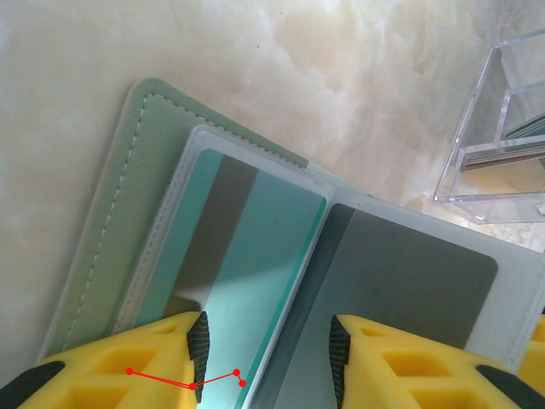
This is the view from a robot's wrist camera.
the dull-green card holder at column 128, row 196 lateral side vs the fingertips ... left
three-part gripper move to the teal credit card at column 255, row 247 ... 0.2 inches to the left, 0.7 inches up, 0.6 inches forward
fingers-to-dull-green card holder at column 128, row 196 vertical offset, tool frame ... 1.6 inches up
